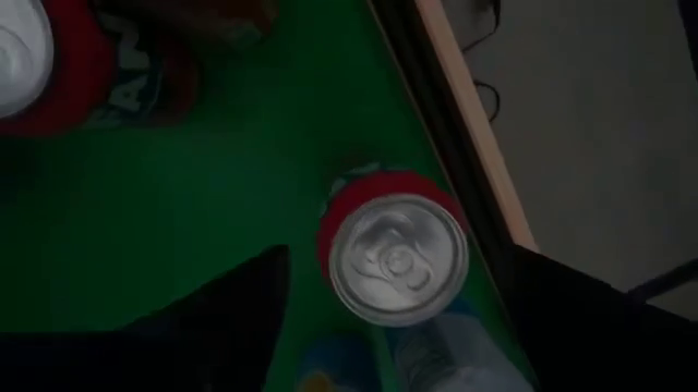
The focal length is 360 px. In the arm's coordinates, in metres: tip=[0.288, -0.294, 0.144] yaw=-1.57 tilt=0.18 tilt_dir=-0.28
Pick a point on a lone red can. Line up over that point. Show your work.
Lone red can: pixel (398, 259)
Where the gripper would land: (374, 230)
Offset right in the image: about 0.010 m
Offset up in the image: about -0.011 m
Image right, in the arm's axes = (cos(yaw), sin(yaw)) = (cos(-1.57), sin(-1.57)) = (0.001, -1.000)
Image up, in the arm's axes = (-sin(yaw), cos(yaw)) = (1.000, 0.001)
Move = offset right * image right + offset up * image up = 0.010 * (0.001, -1.000) + (-0.011) * (1.000, 0.001) = (-0.011, -0.010) m
Goal = tip + move = (0.288, -0.294) + (-0.011, -0.010) = (0.277, -0.304) m
Length of the move = sqrt((-0.011)^2 + (-0.010)^2) = 0.015 m
Lined up to begin with (within 0.02 m)? 0.015 < 0.02, so yes
